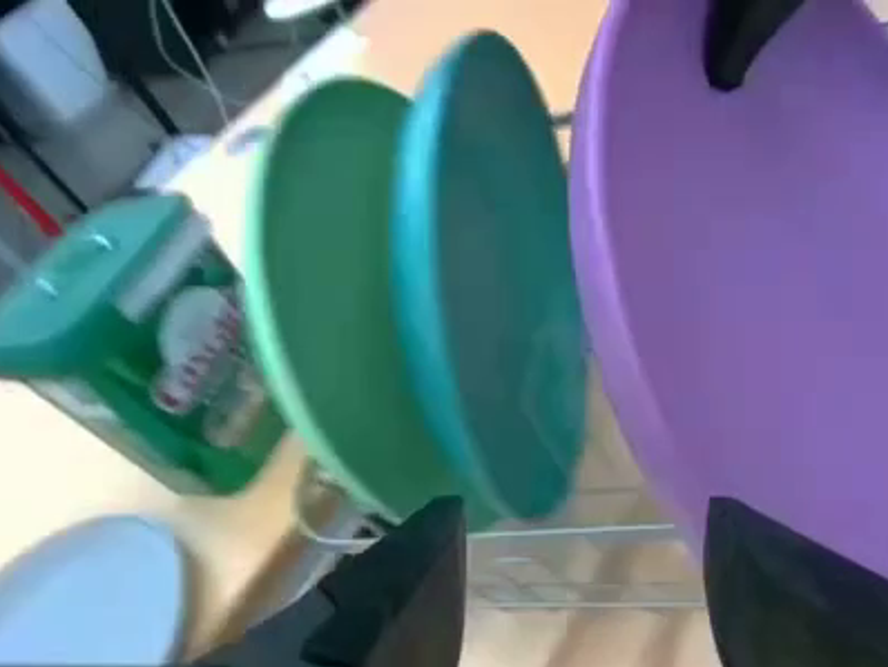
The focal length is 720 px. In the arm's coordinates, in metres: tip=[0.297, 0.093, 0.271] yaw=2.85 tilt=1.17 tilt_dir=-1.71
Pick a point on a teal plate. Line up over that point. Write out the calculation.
Teal plate: pixel (487, 137)
Going straight down, the gripper lands: below the picture
Error right in the picture ≈ -0.038 m
Error up in the picture ≈ 0.277 m
Picture right, in the arm's axes = (cos(yaw), sin(yaw)) = (cos(2.85), sin(2.85)) = (-0.958, 0.287)
Picture up, in the arm's axes = (-sin(yaw), cos(yaw)) = (-0.287, -0.958)
Move = error right · picture right + error up · picture up = -0.038 · (-0.958, 0.287) + 0.277 · (-0.287, -0.958) = (-0.043, -0.276) m
New position = tip + move = (0.297, 0.093) + (-0.043, -0.276) = (0.254, -0.183) m
Distance to move = √((-0.043)² + (-0.276)²) = 0.279 m
Lined up before the move (within 0.02 m)? 0.279 ≥ 0.02, so no
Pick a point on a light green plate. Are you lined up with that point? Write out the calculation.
Light green plate: pixel (320, 215)
Going straight down, the gripper lands: below the picture
Error right in the picture ≈ -0.112 m
Error up in the picture ≈ 0.226 m
Picture right, in the arm's axes = (cos(yaw), sin(yaw)) = (cos(2.85), sin(2.85)) = (-0.958, 0.287)
Picture up, in the arm's axes = (-sin(yaw), cos(yaw)) = (-0.287, -0.958)
Move = error right · picture right + error up · picture up = -0.112 · (-0.958, 0.287) + 0.226 · (-0.287, -0.958) = (0.042, -0.249) m
New position = tip + move = (0.297, 0.093) + (0.042, -0.249) = (0.339, -0.156) m
Distance to move = √(0.042² + (-0.249)²) = 0.253 m
Lined up (within 0.02 m)? 0.253 ≥ 0.02, so no
